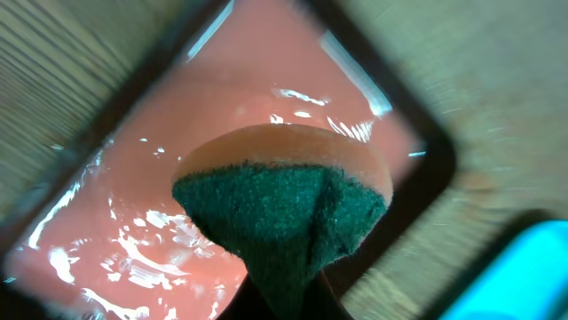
What's the z-distance of the point at [27, 36] from the camera?
[A] 15.9 cm
[B] 23.8 cm
Answer: [A] 15.9 cm
Which lies at the greater depth: the point at [158, 279] or the point at [386, 265]?
[A] the point at [386, 265]
[B] the point at [158, 279]
Answer: [A] the point at [386, 265]
i need the depth for the point at [64, 197]
[A] 17.8 cm
[B] 31.6 cm
[C] 10.1 cm
Answer: [A] 17.8 cm
Measure the straight-line distance from the point at [114, 242] to the point at [64, 197].
[A] 4.1 cm
[B] 1.9 cm
[C] 0.9 cm
Answer: [A] 4.1 cm
The point at [64, 140] is how far from the camera?
[A] 5.4 cm
[B] 9.7 cm
[C] 17.6 cm
Answer: [C] 17.6 cm
What's the distance between the point at [158, 279] and the point at [386, 265]?
[A] 3.3 cm
[B] 10.2 cm
[C] 18.0 cm
[D] 5.8 cm
Answer: [C] 18.0 cm
